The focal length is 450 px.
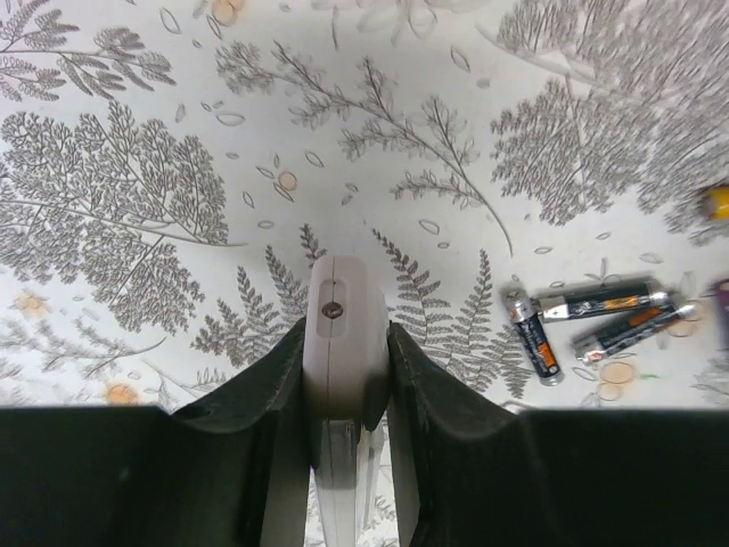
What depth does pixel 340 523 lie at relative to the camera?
151 mm

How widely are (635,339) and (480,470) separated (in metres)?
0.15

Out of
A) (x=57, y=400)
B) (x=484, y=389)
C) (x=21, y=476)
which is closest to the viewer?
(x=21, y=476)

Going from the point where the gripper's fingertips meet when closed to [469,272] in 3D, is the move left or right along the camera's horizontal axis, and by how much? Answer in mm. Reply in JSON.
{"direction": "right", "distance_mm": 47}

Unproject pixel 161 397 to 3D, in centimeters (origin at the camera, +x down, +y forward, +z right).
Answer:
(6.4, 23.9, -10.5)

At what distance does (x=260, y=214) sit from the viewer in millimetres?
185

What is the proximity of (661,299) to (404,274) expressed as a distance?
94 millimetres

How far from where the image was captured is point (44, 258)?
21.7 centimetres

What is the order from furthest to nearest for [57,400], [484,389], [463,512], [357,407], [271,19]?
[57,400], [484,389], [271,19], [357,407], [463,512]

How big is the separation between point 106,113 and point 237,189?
0.203 feet

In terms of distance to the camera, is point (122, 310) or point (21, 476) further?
point (122, 310)

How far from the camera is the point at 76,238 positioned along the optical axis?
20.8cm

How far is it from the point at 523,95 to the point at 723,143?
6.6 centimetres

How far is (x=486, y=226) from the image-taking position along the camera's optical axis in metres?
0.17

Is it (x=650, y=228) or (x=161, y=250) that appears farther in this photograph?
(x=161, y=250)

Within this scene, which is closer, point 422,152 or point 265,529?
point 265,529

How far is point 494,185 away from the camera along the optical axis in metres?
0.16

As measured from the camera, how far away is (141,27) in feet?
0.54

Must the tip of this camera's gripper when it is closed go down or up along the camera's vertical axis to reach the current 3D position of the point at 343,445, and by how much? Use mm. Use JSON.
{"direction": "down", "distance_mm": 22}

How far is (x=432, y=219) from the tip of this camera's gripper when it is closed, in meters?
0.06

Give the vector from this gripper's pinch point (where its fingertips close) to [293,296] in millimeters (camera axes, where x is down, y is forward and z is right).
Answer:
(-10, 49, -26)

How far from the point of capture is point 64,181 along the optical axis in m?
0.20

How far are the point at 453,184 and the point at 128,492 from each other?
15.2 centimetres

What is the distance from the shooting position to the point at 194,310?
0.21m

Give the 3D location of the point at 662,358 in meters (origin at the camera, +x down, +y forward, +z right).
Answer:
(0.032, 0.177, 0.123)

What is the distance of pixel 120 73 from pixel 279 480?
0.17 meters

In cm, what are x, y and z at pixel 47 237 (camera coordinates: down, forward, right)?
(-1.9, 21.1, -14.7)
